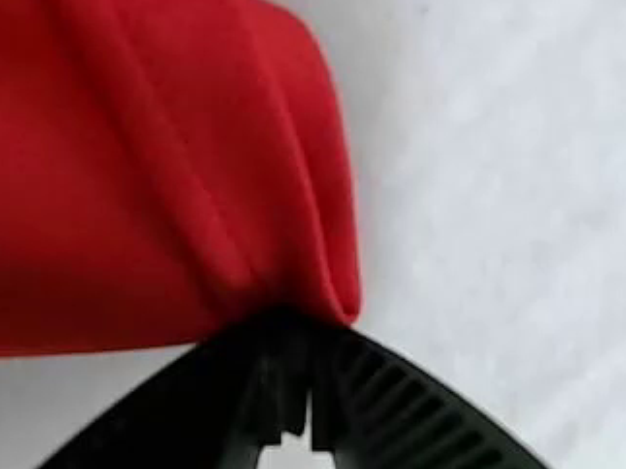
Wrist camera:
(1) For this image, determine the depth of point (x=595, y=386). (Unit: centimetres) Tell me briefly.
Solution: From where the picture was taken, point (x=595, y=386) is about 19.8 centimetres away.
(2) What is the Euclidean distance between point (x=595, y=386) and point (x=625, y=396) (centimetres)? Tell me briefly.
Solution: The actual distance between point (x=595, y=386) and point (x=625, y=396) is close to 0.9 centimetres.
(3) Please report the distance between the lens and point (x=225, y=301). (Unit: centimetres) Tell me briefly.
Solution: In camera coordinates, point (x=225, y=301) has a depth of 14.3 centimetres.
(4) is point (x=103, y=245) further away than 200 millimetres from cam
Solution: no
